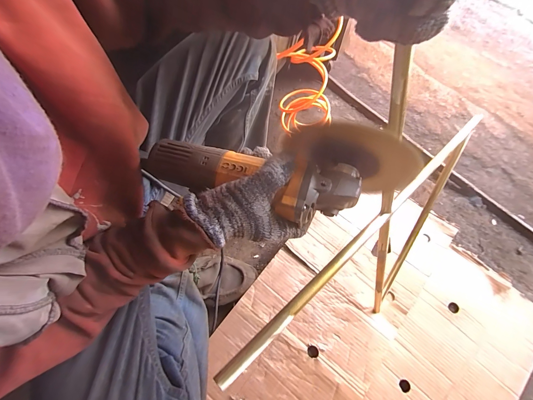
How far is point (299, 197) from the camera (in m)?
0.270
